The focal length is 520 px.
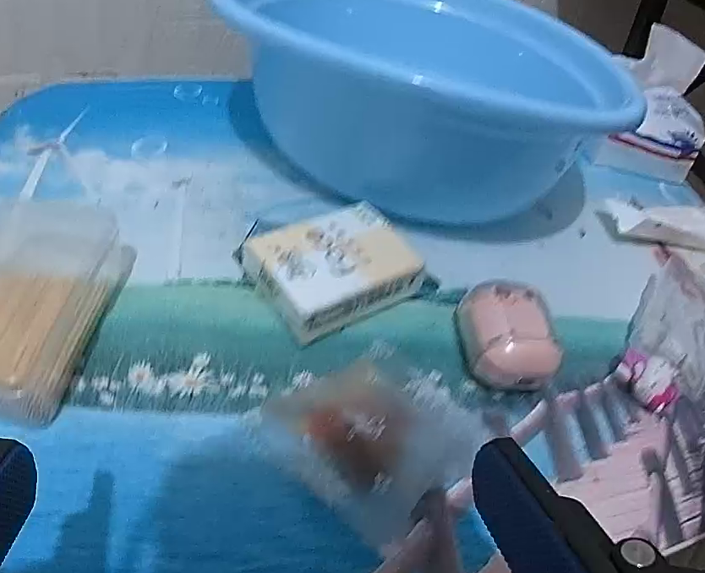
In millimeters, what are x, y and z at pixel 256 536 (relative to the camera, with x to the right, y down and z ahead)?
(-28, 79, 149)

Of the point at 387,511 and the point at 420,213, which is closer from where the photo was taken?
the point at 387,511

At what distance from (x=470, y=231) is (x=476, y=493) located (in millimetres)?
188

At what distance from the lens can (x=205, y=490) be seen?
15.5cm

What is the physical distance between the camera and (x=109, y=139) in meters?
0.283

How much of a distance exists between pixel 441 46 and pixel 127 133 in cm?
24.1

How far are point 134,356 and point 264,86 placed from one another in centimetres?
15.1

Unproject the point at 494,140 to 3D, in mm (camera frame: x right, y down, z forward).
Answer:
(61, -61, 209)

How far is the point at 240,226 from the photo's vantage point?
0.246 m

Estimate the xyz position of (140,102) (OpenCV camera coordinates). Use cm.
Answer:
(-14.1, -12.8, 31.9)

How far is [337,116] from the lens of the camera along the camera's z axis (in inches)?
8.68

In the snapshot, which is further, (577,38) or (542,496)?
(577,38)

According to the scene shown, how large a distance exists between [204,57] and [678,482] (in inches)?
31.03

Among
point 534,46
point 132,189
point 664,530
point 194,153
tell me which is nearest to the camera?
point 664,530

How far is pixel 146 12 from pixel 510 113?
0.682 meters

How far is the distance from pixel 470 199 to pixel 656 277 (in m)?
0.152

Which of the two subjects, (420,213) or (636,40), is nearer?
(420,213)

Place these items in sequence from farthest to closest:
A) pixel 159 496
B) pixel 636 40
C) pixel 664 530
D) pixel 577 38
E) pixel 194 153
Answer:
pixel 636 40, pixel 577 38, pixel 194 153, pixel 664 530, pixel 159 496

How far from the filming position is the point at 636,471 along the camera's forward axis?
7.59 inches

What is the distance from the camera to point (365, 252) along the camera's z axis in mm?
216

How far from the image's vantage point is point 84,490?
0.144m

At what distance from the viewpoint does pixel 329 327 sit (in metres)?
0.205

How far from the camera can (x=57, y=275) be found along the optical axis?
0.197 meters
